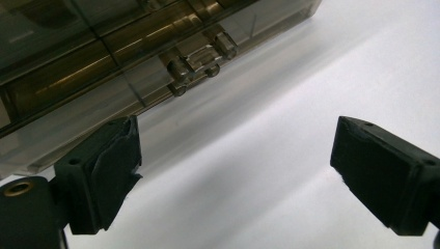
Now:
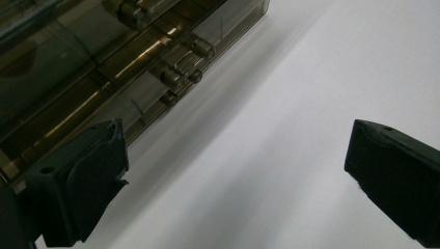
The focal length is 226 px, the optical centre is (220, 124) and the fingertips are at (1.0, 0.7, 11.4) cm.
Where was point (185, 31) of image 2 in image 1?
[211, 19]
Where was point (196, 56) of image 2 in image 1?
[214, 52]
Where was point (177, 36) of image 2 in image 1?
[203, 22]
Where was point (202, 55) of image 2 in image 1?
[222, 53]
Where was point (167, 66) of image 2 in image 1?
[178, 57]
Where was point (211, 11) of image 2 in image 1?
[248, 3]
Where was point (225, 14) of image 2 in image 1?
[261, 10]
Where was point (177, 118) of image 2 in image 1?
[183, 108]
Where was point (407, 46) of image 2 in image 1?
out of view
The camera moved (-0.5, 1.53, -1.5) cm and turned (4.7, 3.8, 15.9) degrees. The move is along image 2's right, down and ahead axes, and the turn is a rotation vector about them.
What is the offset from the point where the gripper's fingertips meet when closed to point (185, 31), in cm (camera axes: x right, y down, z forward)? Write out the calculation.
Same point in image 1: (211, 19)
Lens distortion: small
Corrected for the turn = (211, 19) rotated by (-4.7, -3.8, -15.9) degrees = (171, 48)
Shift in y = 48 - 31 = 17 px
Pixels from centre = 48 - 124 = -76 px
Depth = (focal length · move down - pixels from centre · move ahead) / shift = (226 · 1.53 - (-76) · (-1.5)) / 17 = (345.78 - 114) / 17 = 231.78 / 17 = 13.6 cm
Right of the camera = (x - centre x) · depth / focal length = (185 - 220) · 13.6 / 226 = -2.1 cm
Down from the camera = (y - centre y) · depth / focal length = (31 - 124) · 13.6 / 226 = -5.6 cm
Offset = (right, down, depth) - fingertips = (-2.1, -5.6, 13.6) - (1.0, 0.7, 11.4) = (-3.1, -6.3, 2.2) cm
Between the fingers? no
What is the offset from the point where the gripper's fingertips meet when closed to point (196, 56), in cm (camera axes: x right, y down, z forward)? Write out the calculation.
Same point in image 1: (214, 52)
Lens distortion: small
Corrected for the turn = (214, 52) rotated by (-4.7, -3.8, -15.9) degrees = (183, 78)
Shift in y = 78 - 56 = 22 px
Pixels from centre = 78 - 124 = -46 px
Depth = (focal length · move down - pixels from centre · move ahead) / shift = (226 · 1.53 - (-46) · (-1.5)) / 22 = (345.78 - 69) / 22 = 276.78 / 22 = 12.6 cm
Right of the camera = (x - centre x) · depth / focal length = (196 - 220) · 12.6 / 226 = -1.3 cm
Down from the camera = (y - centre y) · depth / focal length = (56 - 124) · 12.6 / 226 = -3.8 cm
Offset = (right, down, depth) - fingertips = (-1.3, -3.8, 12.6) - (1.0, 0.7, 11.4) = (-2.3, -4.5, 1.2) cm
Between the fingers? no
